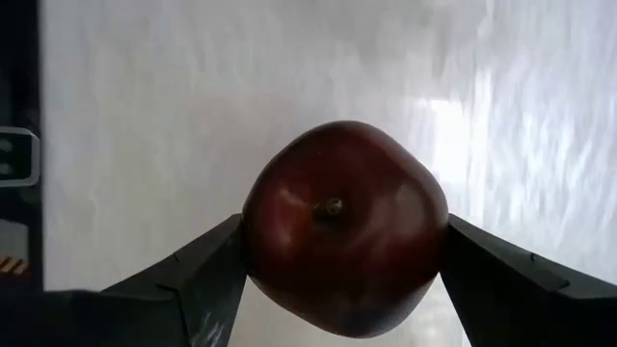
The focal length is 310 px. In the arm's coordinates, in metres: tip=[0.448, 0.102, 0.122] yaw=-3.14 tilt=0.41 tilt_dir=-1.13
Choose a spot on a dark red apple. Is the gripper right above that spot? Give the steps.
Dark red apple: pixel (344, 228)
Where the gripper would land: (342, 230)
Error right in the image ≈ 0.003 m
Error up in the image ≈ 0.006 m
Image right, in the arm's axes = (cos(yaw), sin(yaw)) = (cos(-3.14), sin(-3.14)) = (-1.000, -0.002)
Image up, in the arm's axes = (-sin(yaw), cos(yaw)) = (0.002, -1.000)
Move = error right * image right + error up * image up = 0.003 * (-1.000, -0.002) + 0.006 * (0.002, -1.000) = (-0.003, -0.006) m
New position = tip + move = (0.448, 0.102) + (-0.003, -0.006) = (0.445, 0.096) m
Distance to move = sqrt((-0.003)^2 + (-0.006)^2) = 0.007 m
Lined up (within 0.02 m)? 0.007 < 0.02, so yes
